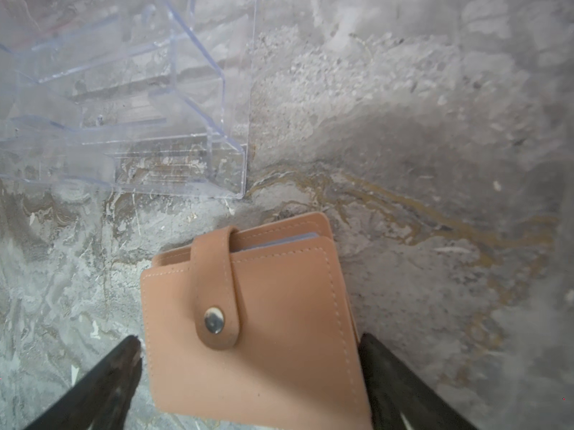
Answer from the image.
Operator: The point at [122, 92] vs the point at [210, 16]: how much deeper into the scene is the first?
Robot: 0.022 m.
Operator: Identify the one closer to the camera: the point at [238, 388] or the point at [341, 240].
Robot: The point at [238, 388].
Operator: depth check: the point at [496, 114] beyond the point at [62, 18]? Reply YES or NO.
Robot: NO.
Operator: Can you tell how far the point at [241, 182] is from the camera?
Robot: 0.125 m.
Operator: For the log: distance between the point at [62, 18] and the point at [238, 388]?
Robot: 0.277 m.
